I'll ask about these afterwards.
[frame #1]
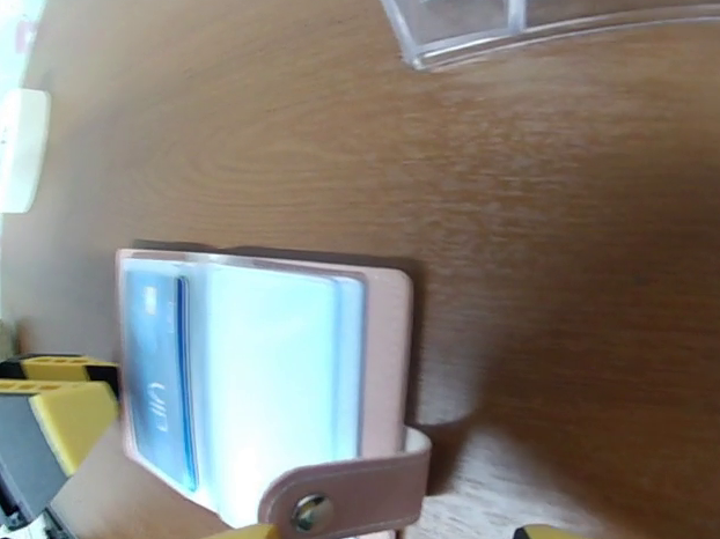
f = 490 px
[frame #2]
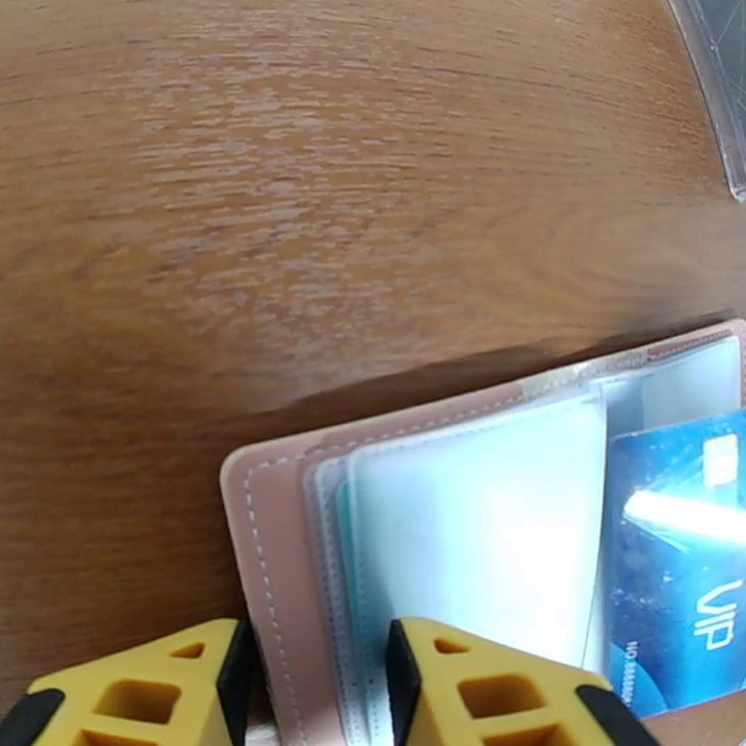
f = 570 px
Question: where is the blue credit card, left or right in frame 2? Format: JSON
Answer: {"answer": "right"}

